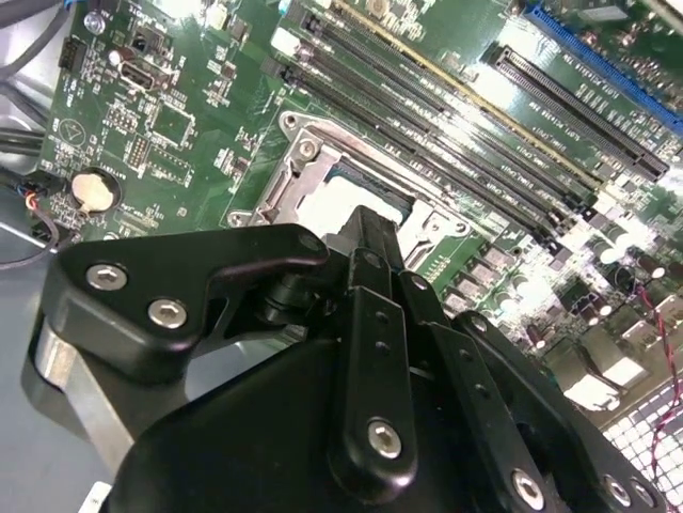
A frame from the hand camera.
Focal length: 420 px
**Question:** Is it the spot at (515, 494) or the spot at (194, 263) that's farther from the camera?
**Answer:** the spot at (194, 263)

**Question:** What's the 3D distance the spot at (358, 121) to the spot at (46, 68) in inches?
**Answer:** approximately 5.9 in

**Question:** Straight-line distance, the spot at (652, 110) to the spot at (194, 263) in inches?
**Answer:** approximately 7.5 in

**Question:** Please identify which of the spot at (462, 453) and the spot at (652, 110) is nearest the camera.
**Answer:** the spot at (462, 453)

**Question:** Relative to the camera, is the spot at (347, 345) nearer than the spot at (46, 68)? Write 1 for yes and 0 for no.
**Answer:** 1

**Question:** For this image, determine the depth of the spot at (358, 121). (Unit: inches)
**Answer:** approximately 7.3 in

